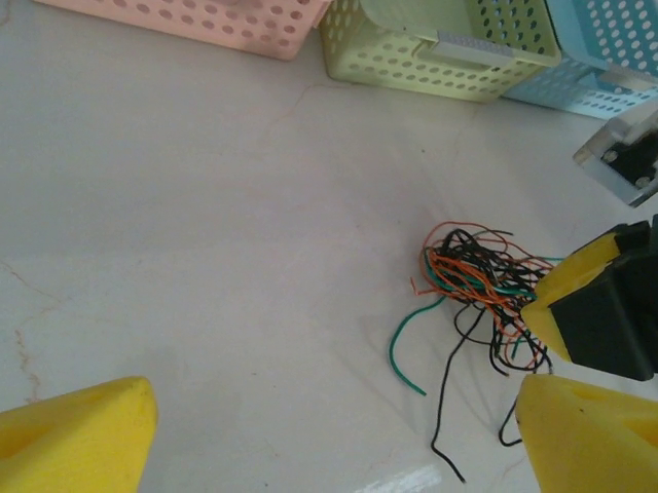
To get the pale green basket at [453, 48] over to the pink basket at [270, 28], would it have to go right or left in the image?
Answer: left
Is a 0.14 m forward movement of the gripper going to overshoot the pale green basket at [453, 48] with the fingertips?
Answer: no
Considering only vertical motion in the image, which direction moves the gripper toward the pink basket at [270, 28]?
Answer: up
